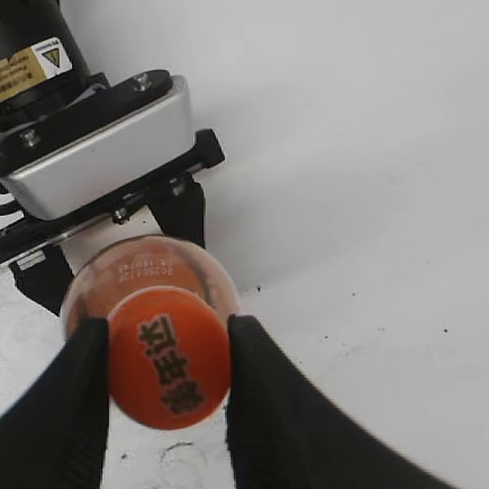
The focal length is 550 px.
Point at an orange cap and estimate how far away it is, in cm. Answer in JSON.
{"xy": [169, 370], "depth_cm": 11.9}
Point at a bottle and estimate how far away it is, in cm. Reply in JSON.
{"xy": [166, 298], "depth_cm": 12.4}
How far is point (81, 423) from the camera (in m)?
0.087
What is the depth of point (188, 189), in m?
0.281
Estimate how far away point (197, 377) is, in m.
0.119
